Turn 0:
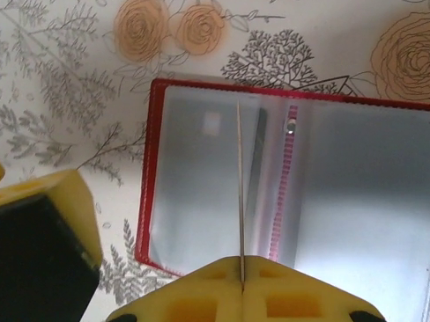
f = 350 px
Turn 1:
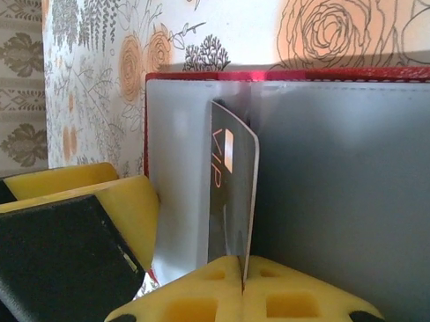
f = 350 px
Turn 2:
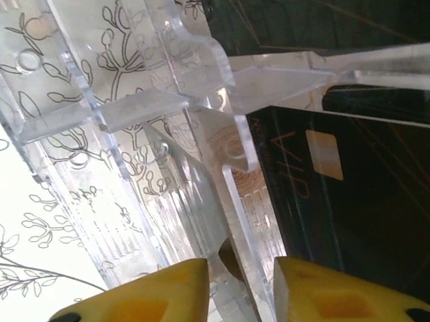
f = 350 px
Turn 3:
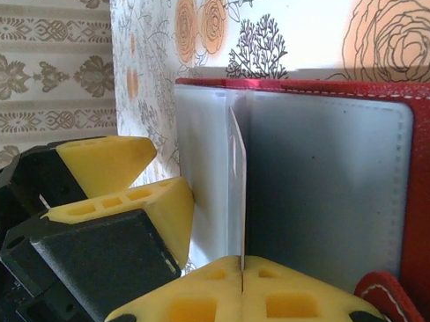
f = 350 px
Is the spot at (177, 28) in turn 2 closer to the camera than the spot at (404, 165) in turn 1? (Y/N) N
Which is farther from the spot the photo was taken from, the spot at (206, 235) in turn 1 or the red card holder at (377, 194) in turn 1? spot at (206, 235) in turn 1
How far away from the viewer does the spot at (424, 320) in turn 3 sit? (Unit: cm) 6.2
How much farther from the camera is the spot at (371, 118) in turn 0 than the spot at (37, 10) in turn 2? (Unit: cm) 2.8
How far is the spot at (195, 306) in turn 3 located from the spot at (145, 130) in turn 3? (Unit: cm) 27.0
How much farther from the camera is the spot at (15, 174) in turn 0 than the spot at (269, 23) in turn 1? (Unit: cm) 16.4
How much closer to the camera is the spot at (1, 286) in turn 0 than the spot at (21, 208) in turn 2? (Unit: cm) 3.6
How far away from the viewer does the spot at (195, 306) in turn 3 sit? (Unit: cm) 7.4
